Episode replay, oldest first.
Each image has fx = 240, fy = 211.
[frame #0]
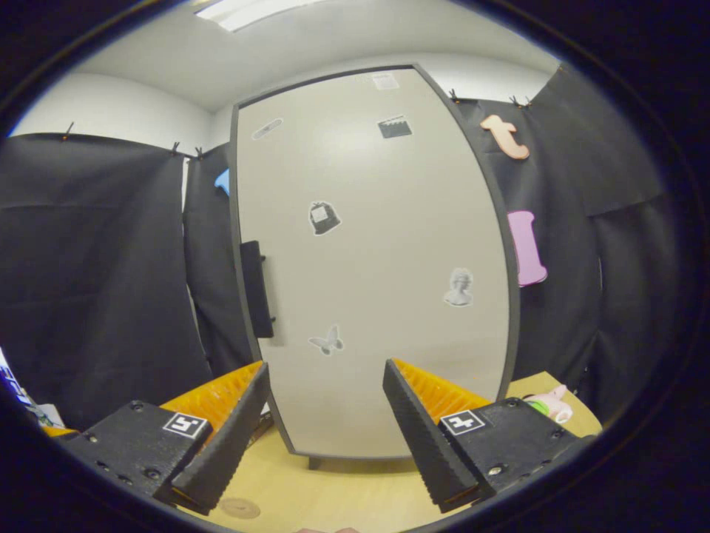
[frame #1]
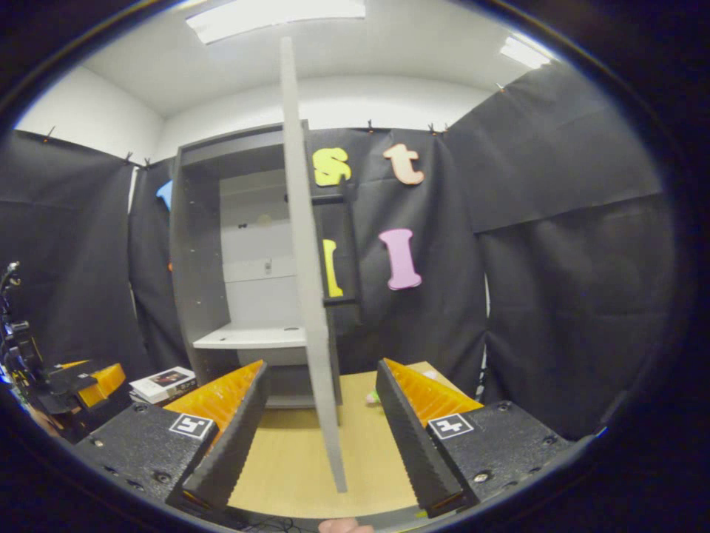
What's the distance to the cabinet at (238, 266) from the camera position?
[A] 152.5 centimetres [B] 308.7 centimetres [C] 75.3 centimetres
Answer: C
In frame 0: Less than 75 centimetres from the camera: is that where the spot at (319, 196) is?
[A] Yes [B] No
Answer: A
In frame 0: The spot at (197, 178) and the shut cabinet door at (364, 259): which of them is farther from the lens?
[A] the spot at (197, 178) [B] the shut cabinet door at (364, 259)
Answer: A
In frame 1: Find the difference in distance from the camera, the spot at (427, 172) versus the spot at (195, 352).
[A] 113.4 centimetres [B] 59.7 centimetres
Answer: B
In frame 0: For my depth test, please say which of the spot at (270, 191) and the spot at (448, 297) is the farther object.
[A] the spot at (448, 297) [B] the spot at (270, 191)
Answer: B
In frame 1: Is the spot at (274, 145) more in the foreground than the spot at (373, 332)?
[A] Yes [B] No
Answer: A
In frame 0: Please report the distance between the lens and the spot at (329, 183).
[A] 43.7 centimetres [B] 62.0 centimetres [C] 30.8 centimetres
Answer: C
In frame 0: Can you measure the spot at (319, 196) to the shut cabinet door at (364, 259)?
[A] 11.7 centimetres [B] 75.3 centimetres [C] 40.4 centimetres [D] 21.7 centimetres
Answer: A
